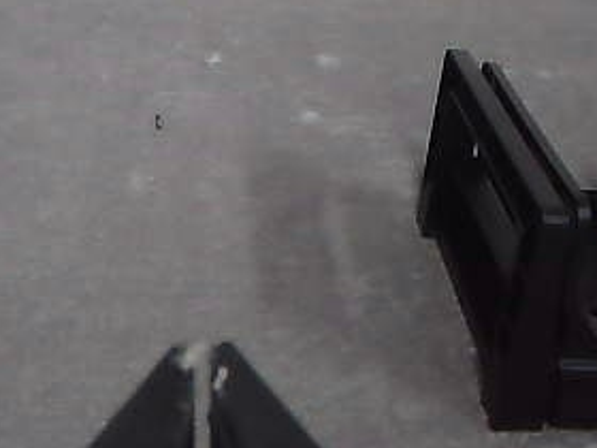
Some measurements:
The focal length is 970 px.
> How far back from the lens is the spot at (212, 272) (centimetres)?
37.2 cm.
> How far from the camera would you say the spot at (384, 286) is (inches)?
Maybe 14.7 in.
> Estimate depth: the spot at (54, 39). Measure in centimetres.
Maybe 54.8 cm.
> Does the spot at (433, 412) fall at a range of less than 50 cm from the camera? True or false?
true
